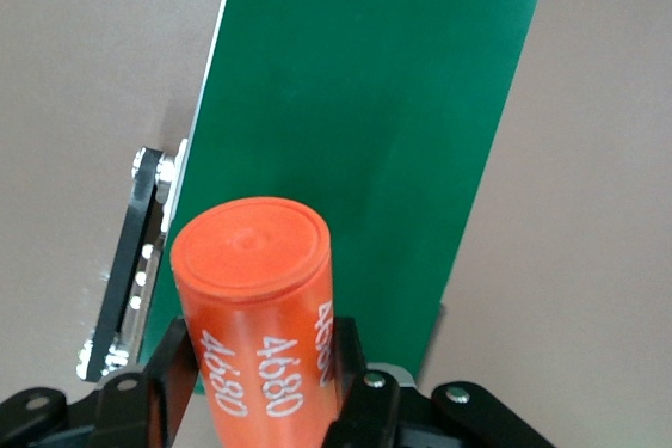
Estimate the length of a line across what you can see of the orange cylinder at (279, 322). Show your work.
Actual size ≈ 4.2 cm
Edges: (189, 330), (333, 318)
Size in the image = √((333 − 189)² + (330 − 318)²) = 144 px
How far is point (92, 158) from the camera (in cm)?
28.2
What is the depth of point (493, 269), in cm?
32.9
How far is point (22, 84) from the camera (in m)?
0.270
